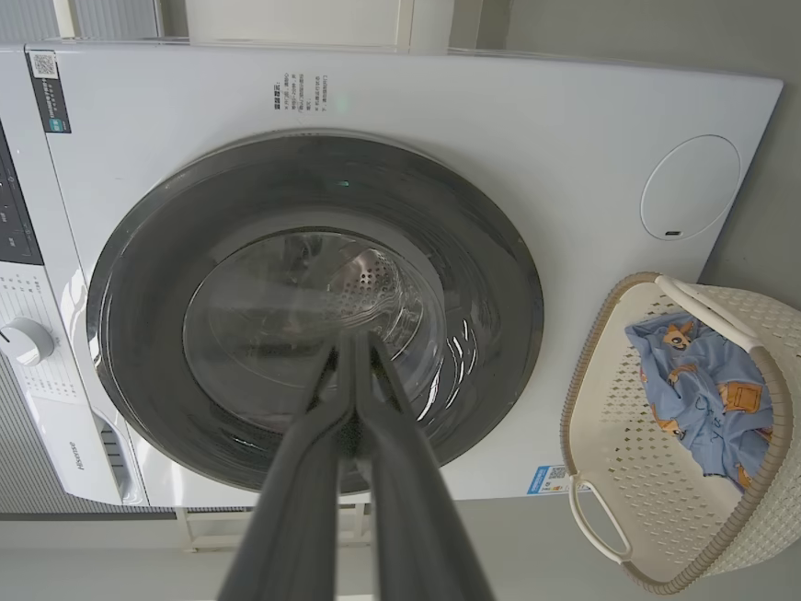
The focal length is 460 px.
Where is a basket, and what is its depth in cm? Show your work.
Pixel: (698, 530)
Edge pixels: (610, 559), (788, 307)
Size in the image = √((788 - 610)² + (559 - 307)²) = 309 px
Real size ≈ 29.3 cm
Distance = focal length × real size / size in the image = 460 × 29.3 / 309 = 43.6 cm
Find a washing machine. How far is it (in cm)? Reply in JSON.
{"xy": [224, 202], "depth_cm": 36.8}
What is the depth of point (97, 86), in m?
0.363
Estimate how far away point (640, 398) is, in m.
0.532
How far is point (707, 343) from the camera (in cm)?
41.8
